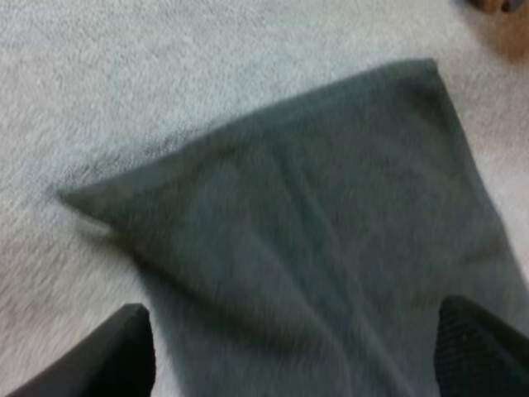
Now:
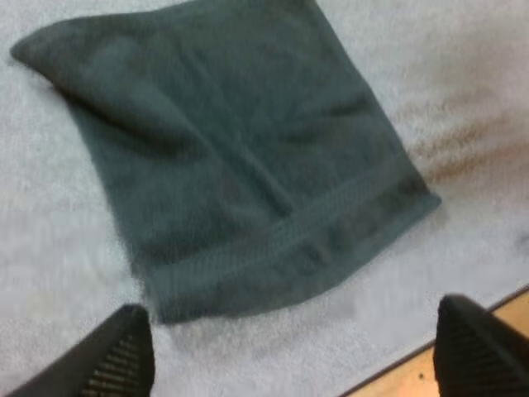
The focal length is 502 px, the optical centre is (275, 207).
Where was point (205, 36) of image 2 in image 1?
[318, 149]
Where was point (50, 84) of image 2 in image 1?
[108, 232]
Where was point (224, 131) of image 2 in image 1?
[337, 294]
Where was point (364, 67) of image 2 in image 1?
[496, 191]
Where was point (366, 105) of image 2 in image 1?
[497, 246]
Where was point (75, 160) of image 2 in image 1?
hidden
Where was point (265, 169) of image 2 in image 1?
[384, 348]
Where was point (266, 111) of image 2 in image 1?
[387, 260]
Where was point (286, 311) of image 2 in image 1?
out of view
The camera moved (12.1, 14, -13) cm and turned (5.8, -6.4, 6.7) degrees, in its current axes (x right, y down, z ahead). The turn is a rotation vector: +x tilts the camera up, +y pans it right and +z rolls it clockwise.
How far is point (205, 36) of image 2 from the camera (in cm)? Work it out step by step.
Same point in image 1: (318, 149)
Lens distortion: small
Without the rotation = (318, 149) rotated by (-5.8, 6.4, -6.7) degrees = (370, 192)
Disparity in x = 370 − 205 = 165 px
Pixels from centre = 370 − 275 = 95 px
Depth = (focal length × move right − pixels from centre × move ahead) ÷ disparity = (502 × 12.1 − 95 × (-13)) ÷ 165 = (6074.2 − (-1235)) ÷ 165 = 7309.2 ÷ 165 = 44.3 cm
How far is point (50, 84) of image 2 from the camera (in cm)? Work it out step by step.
Same point in image 1: (108, 232)
Lens distortion: small
Without the rotation = (108, 232) rotated by (-5.8, 6.4, -6.7) degrees = (173, 298)
Disparity in y = 298 − 84 = 214 px
Pixels from centre = 298 − 207 = 91 px
Depth = (focal length × move down − pixels from centre × move ahead) ÷ disparity = (502 × 14 − 91 × (-13)) ÷ 214 = (7028 − (-1183)) ÷ 214 = 8211 ÷ 214 = 38.4 cm
